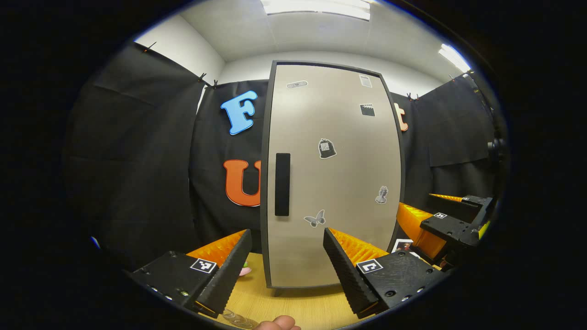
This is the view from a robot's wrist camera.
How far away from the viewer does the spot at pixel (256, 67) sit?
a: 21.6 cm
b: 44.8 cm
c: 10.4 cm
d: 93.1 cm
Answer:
d
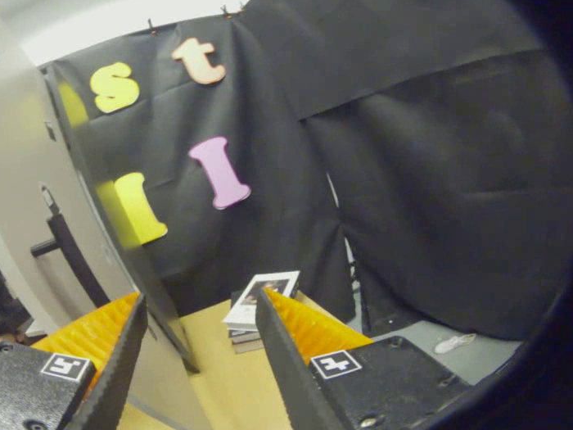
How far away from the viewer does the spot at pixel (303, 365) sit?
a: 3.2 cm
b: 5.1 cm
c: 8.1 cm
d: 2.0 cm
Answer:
c
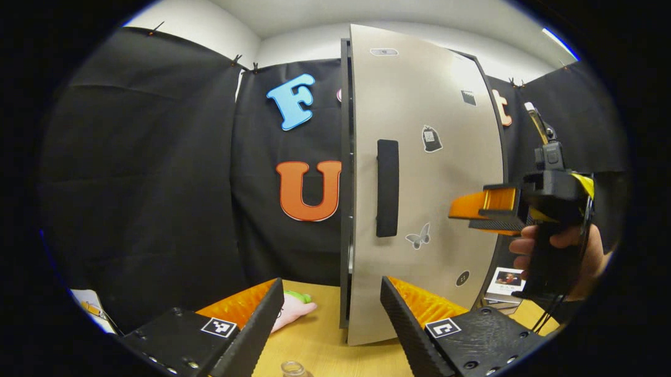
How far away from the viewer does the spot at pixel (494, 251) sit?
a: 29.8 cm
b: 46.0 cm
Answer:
a
